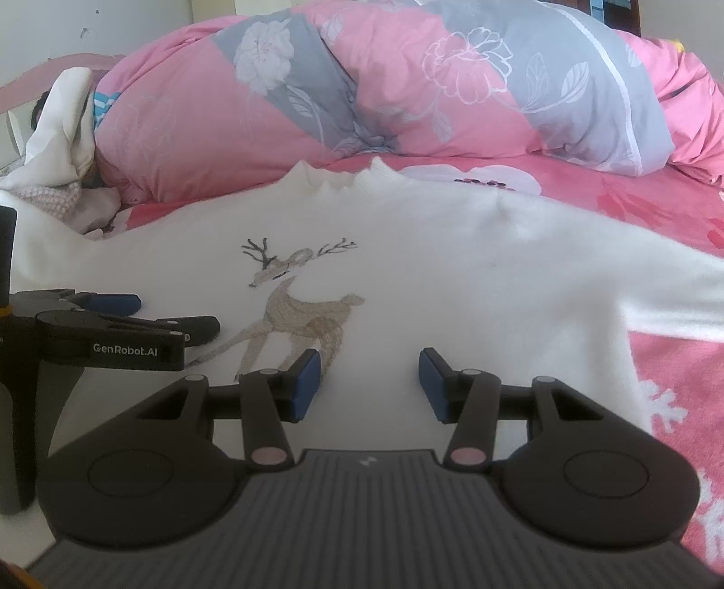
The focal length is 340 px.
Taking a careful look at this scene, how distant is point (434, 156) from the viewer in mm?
438

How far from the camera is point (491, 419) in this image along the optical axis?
0.226 feet

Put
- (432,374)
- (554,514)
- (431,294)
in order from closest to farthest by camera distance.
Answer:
(554,514)
(432,374)
(431,294)

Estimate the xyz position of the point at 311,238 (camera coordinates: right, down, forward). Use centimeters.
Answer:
(-4.5, -3.3, 26.1)

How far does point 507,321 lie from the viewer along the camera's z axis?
0.509ft

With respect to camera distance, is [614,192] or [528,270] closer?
[528,270]

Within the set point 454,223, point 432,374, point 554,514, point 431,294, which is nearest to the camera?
point 554,514

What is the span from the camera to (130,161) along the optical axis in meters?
0.371

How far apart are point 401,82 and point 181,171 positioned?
30.5 centimetres

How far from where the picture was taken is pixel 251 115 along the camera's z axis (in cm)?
37.1

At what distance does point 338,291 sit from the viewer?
19.8 centimetres

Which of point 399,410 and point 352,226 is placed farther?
point 352,226

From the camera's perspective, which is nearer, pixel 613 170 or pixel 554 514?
pixel 554 514

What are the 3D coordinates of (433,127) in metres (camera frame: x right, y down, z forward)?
(0.082, -0.196, 0.395)

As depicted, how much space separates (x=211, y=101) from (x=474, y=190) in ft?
1.102

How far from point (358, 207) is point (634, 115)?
0.379m

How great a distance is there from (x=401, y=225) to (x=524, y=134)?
0.257 meters

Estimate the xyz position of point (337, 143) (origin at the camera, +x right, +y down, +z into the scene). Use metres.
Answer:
(-0.044, -0.192, 0.443)

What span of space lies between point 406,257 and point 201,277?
0.517 ft

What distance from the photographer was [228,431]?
0.120 meters

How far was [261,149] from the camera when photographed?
1.306ft

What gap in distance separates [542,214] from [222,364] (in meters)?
0.242

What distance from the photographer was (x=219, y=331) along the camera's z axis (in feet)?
0.606
